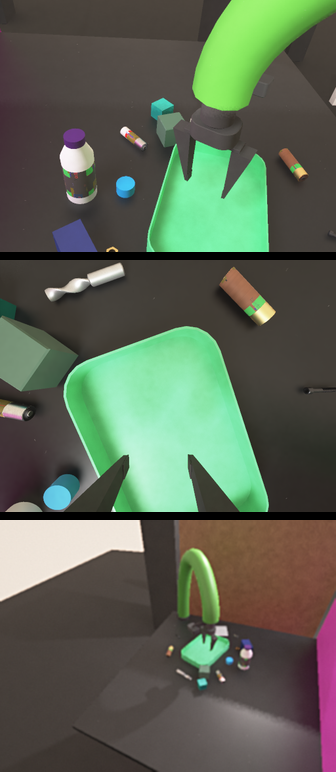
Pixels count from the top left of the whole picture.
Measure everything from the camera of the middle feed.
What's the range from the camera to the cap seen at 61,492? Report lengths in inches. 7 inches
Please tell me the depth of the bolt seen at 316,390 as seen from the camera. Report lengths in inches. 7 inches
hey which is further back, the block seen at 31,356 or the spot at pixel 265,503 The spot at pixel 265,503
Find the depth of the battery seen at 16,411. Report lengths in inches. 6 inches
